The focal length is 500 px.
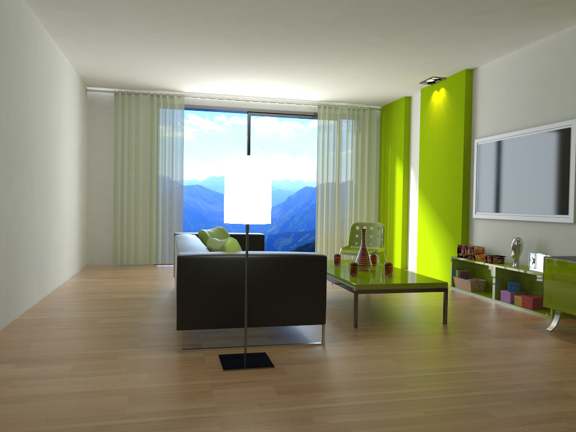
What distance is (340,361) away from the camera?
10.1 feet

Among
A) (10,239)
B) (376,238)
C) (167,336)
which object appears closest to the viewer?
(167,336)

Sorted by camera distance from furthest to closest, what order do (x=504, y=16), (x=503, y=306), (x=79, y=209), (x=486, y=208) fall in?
(x=79, y=209) > (x=486, y=208) > (x=503, y=306) > (x=504, y=16)

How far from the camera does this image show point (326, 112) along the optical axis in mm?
8094

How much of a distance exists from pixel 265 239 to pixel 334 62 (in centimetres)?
888

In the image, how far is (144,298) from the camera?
4991 millimetres

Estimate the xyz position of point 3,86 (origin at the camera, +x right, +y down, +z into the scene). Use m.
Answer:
(-2.10, -0.96, 3.68)

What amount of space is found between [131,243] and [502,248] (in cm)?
508

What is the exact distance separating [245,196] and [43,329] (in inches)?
80.2

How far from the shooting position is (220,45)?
209 inches

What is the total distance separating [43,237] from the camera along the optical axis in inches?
193

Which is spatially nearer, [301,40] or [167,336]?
[167,336]

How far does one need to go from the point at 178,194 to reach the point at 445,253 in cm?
396

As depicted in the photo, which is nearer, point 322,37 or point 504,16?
point 504,16

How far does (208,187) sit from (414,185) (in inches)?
303

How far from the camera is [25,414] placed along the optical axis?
7.37 feet

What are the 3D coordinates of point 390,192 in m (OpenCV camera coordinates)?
(1.65, -0.38, 8.02)

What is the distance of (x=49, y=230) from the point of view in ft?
16.9

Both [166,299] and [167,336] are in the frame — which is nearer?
[167,336]

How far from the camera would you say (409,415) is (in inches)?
90.5

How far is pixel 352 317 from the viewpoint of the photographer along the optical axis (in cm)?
430

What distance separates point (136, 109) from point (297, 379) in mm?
5791

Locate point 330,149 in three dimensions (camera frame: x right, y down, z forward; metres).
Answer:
(0.69, -1.09, 8.14)
